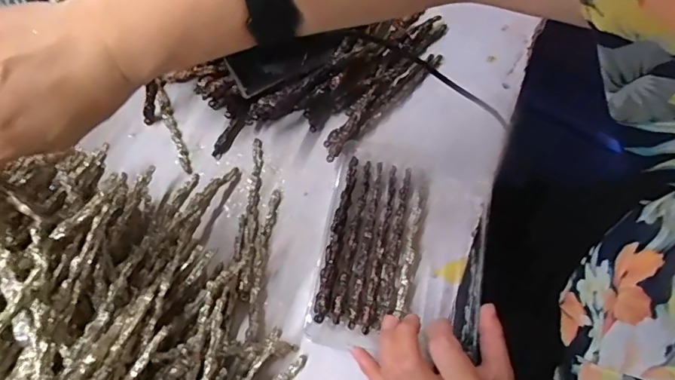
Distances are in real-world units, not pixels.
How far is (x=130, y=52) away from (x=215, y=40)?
0.046m

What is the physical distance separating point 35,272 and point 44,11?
15.4 cm

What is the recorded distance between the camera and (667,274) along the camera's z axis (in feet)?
0.926

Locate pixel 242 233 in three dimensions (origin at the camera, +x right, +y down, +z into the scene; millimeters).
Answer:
(-86, 39, 434)

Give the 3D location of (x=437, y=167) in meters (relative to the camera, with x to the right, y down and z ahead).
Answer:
(0.095, -0.022, 0.454)

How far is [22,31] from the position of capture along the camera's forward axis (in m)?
0.254

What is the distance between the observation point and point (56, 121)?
0.861ft

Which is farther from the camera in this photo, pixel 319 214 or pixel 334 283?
pixel 319 214

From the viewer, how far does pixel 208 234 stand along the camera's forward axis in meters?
0.445

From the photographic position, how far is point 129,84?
0.897 feet

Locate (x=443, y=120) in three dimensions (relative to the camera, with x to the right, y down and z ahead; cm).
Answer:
(10.2, -6.7, 46.2)

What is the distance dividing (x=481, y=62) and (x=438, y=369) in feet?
1.043

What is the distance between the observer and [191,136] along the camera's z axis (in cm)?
48.2

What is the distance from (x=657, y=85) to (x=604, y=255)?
129 millimetres

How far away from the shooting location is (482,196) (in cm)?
44.2

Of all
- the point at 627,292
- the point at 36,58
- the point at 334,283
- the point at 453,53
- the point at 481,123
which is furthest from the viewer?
the point at 453,53

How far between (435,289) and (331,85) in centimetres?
21.1

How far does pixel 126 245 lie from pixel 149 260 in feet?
0.077

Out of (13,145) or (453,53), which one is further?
(453,53)

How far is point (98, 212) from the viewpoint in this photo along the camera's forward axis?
32.4cm

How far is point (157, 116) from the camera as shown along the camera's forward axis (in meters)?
0.486

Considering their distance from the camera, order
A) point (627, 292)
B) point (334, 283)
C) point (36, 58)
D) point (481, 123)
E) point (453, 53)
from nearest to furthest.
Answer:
1. point (36, 58)
2. point (627, 292)
3. point (334, 283)
4. point (481, 123)
5. point (453, 53)

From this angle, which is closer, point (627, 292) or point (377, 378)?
point (627, 292)
